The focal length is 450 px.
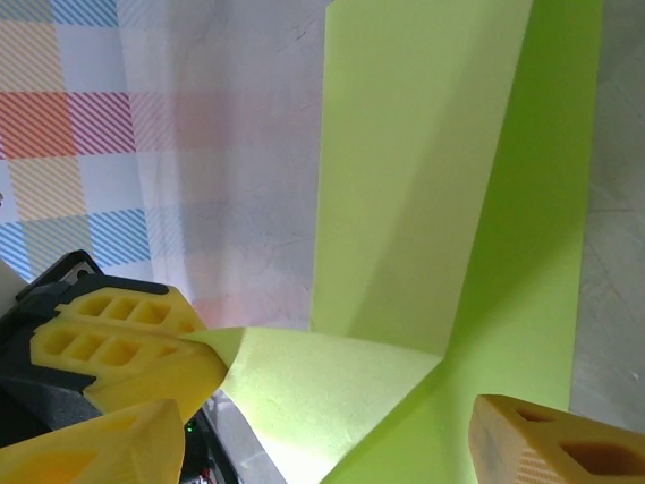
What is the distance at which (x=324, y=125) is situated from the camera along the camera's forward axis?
172 mm

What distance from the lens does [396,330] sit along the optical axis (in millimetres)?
151

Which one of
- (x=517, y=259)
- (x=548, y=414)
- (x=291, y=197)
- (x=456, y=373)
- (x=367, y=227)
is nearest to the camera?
(x=548, y=414)

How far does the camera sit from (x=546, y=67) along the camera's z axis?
0.305ft

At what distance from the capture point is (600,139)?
0.281ft

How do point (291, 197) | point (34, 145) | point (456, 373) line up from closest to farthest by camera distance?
point (456, 373) < point (291, 197) < point (34, 145)

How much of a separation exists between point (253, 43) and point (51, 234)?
0.56 metres

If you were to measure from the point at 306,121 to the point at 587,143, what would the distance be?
11.7 centimetres

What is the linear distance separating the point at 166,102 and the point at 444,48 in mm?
350

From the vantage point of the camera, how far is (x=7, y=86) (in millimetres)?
583

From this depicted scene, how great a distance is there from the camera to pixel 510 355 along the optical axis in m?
0.11

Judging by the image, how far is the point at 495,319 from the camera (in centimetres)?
11.4

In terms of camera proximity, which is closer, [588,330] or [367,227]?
[588,330]

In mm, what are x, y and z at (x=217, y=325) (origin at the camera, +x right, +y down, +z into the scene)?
(-89, 71, 372)

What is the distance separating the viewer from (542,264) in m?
0.10

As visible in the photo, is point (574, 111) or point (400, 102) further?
point (400, 102)

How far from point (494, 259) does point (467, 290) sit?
0.044 feet

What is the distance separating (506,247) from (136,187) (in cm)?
67.1

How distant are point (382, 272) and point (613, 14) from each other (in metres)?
0.10

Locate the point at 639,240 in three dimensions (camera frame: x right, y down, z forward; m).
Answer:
(0.059, 0.000, 0.082)

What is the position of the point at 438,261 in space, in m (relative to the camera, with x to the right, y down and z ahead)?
(0.034, 0.006, 0.129)

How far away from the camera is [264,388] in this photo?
0.14m

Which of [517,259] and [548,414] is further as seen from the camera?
[517,259]
